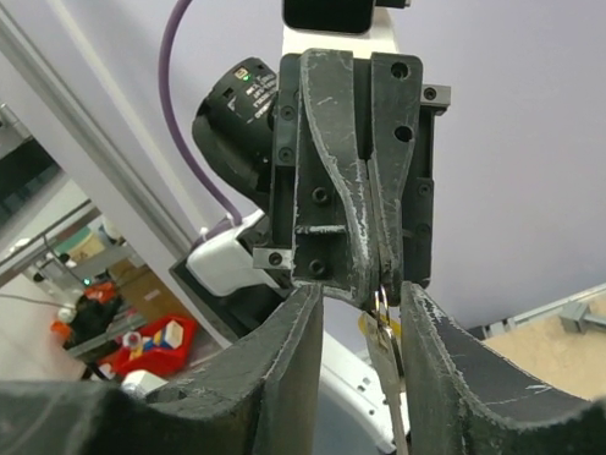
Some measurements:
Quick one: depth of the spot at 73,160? 30.4 in
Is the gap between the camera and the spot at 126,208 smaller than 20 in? no
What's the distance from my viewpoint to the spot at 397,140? 8.3 in
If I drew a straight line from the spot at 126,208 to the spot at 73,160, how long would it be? 3.7 in
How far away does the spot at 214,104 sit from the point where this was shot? 12.2 in
